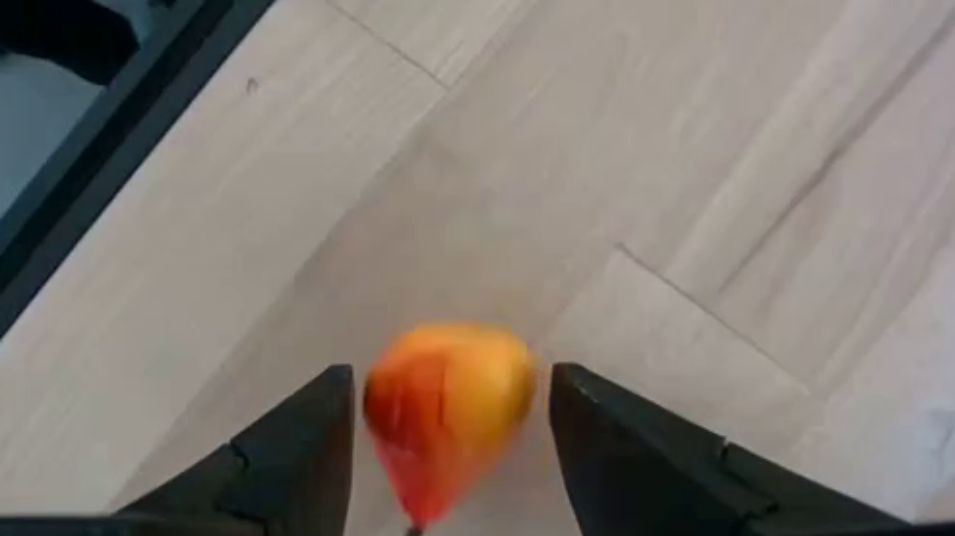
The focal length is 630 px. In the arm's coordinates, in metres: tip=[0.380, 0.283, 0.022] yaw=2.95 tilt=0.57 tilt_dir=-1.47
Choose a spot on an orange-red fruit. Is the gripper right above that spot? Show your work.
Orange-red fruit: pixel (444, 405)
Spot straight below the gripper: (450, 385)
Gap right in the picture ≈ 0.000 m
Gap up in the picture ≈ -0.003 m
Picture right, in the arm's axes = (cos(yaw), sin(yaw)) = (cos(2.95), sin(2.95)) = (-0.982, 0.190)
Picture up, in the arm's axes = (-sin(yaw), cos(yaw)) = (-0.190, -0.982)
Move = gap right × picture right + gap up × picture up = 0.000 × (-0.982, 0.190) + (-0.003) × (-0.190, -0.982) = (0.001, 0.003) m
Target = tip + move = (0.380, 0.283) + (0.001, 0.003) = (0.381, 0.286) m
Distance to move = √(0.001² + 0.003²) = 0.003 m
Lined up (within 0.02 m)? 0.003 < 0.02, so yes
